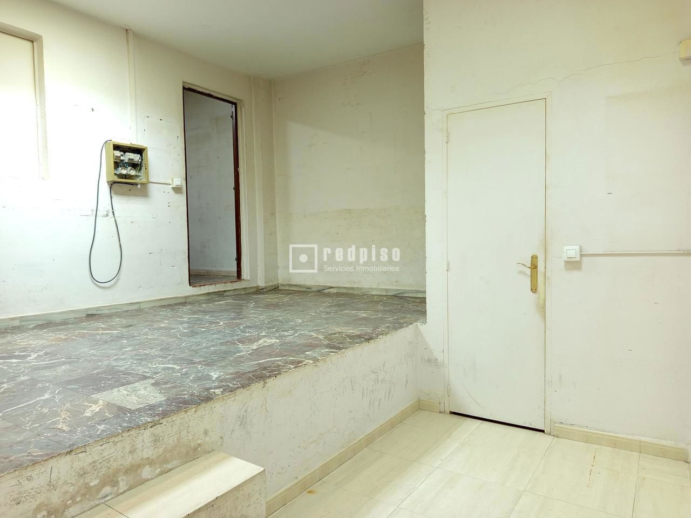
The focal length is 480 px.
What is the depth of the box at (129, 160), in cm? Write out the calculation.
Opposite edges: (104, 161), (148, 161)
Physical size ≈ 39.0 cm
Apparent size = 148 - 104 = 44 px
Distance = focal length × physical size / apparent size = 480 × 39.0 / 44 = 425.5 cm
